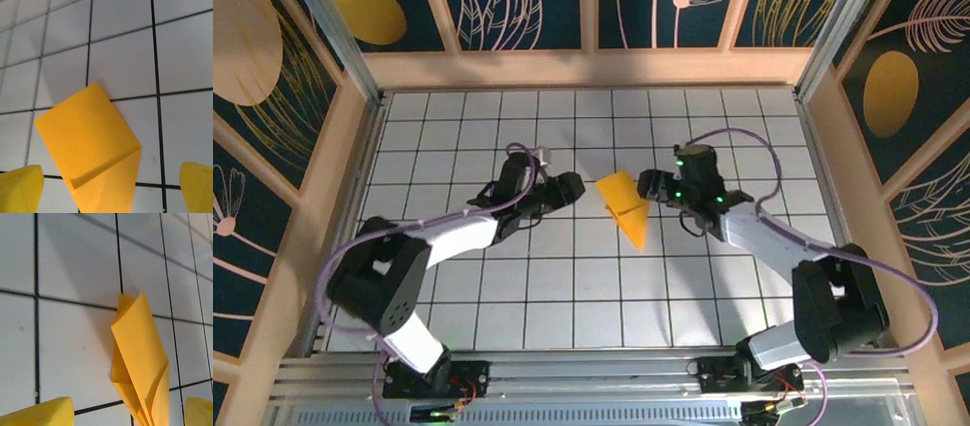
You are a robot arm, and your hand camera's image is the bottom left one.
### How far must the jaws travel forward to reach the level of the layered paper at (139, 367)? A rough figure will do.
Ignoring sideways offset, the layered paper at (139, 367) is ahead of the fingertips along the tool axis by 10 cm.

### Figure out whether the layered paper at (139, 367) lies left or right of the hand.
To center on the layered paper at (139, 367), the arm must translate right.

